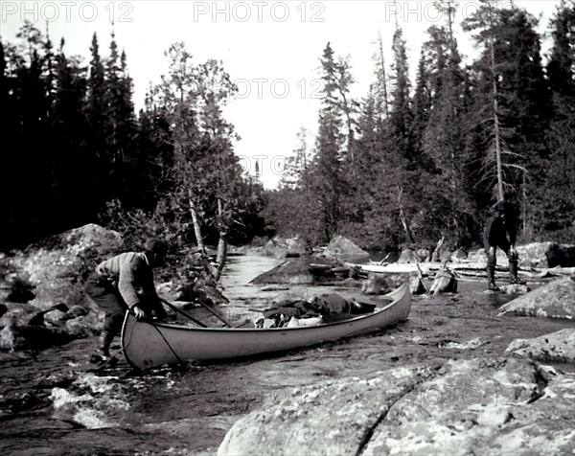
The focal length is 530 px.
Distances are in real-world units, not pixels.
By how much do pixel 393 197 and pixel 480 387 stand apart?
102ft

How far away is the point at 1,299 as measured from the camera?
12.3 m

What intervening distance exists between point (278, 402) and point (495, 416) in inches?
57.9

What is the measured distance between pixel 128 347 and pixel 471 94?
36.3 metres

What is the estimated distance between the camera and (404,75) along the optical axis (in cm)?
4469

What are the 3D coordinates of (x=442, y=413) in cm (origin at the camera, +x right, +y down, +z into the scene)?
(92, 111, 318)

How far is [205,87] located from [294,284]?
7431 mm

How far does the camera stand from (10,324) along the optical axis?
956 centimetres

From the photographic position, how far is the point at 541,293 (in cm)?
1070

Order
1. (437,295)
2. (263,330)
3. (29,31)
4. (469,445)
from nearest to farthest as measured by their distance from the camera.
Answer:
(469,445)
(263,330)
(437,295)
(29,31)

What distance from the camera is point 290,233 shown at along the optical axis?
42.5 meters

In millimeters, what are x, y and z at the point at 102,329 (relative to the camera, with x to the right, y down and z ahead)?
(-3688, 2011, 10578)

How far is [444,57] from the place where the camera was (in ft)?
133

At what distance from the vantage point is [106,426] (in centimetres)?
536

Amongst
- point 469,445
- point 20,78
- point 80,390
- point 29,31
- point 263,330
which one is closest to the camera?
point 469,445

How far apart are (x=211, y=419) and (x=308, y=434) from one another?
2.45 m

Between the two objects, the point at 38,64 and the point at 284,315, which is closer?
the point at 284,315

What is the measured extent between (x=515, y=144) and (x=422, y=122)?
1028 centimetres

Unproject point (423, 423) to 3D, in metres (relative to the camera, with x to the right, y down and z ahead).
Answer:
(0.79, 1.15, 3.11)

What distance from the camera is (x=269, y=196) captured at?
55625mm

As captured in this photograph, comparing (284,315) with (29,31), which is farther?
(29,31)

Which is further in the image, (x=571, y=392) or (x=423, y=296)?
(x=423, y=296)

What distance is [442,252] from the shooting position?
95.7ft
